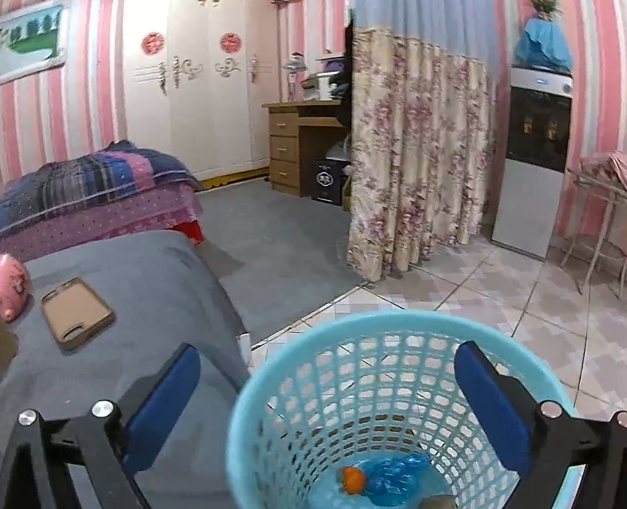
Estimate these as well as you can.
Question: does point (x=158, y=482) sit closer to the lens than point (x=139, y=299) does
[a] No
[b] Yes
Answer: b

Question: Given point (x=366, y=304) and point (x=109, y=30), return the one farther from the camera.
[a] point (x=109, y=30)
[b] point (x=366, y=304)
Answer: a

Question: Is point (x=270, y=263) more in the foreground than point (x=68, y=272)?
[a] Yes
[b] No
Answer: b

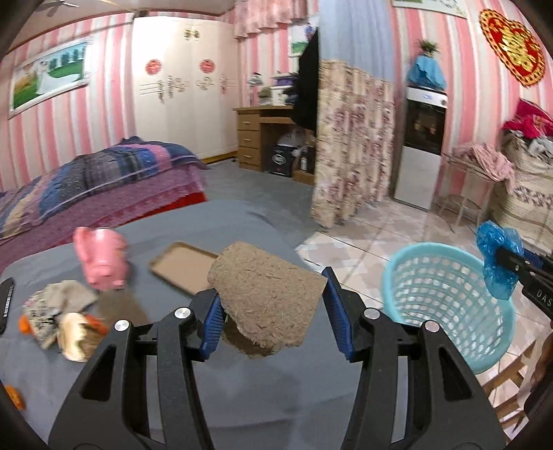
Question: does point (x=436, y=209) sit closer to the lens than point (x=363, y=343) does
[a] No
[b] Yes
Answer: a

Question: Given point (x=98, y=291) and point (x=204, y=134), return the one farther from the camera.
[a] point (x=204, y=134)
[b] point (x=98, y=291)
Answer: a

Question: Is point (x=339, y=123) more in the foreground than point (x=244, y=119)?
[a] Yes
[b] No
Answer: a

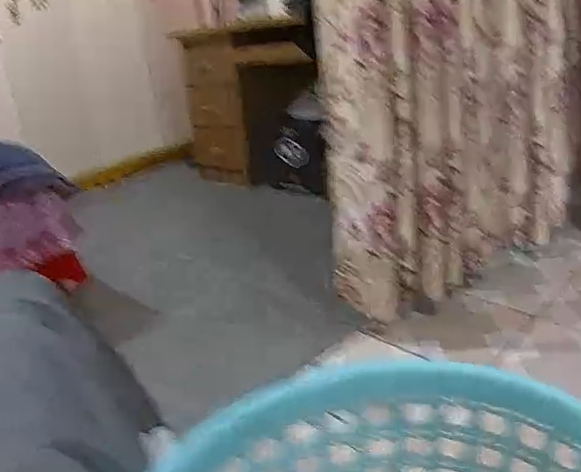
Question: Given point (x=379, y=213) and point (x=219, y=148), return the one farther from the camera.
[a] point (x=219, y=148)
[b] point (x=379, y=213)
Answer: a

